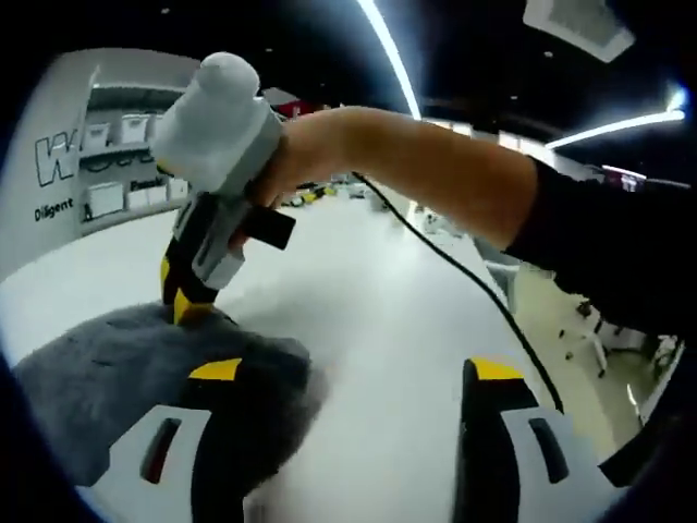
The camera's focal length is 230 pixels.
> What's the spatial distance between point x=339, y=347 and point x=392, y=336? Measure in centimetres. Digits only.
5.2
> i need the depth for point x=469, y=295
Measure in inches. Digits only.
11.2
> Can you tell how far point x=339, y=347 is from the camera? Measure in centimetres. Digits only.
18.5
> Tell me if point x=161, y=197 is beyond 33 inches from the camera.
Yes.
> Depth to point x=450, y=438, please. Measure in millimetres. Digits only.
101
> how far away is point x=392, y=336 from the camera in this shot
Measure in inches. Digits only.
8.0
